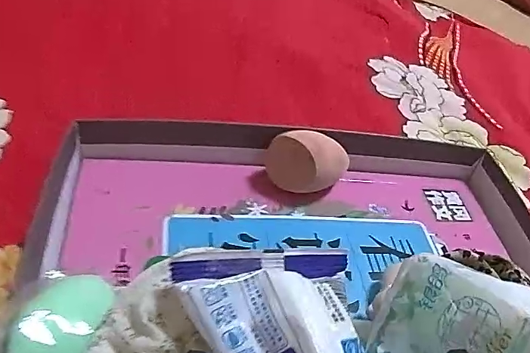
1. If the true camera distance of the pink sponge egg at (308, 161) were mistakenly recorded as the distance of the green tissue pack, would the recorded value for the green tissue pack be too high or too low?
too high
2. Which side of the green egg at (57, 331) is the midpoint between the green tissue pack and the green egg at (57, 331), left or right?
right
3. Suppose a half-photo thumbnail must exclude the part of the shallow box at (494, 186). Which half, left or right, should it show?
left
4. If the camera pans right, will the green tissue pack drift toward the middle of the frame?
yes
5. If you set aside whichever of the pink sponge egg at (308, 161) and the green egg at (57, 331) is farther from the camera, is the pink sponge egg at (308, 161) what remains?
no
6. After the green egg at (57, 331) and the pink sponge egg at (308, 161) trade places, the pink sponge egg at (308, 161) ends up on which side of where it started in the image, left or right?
left
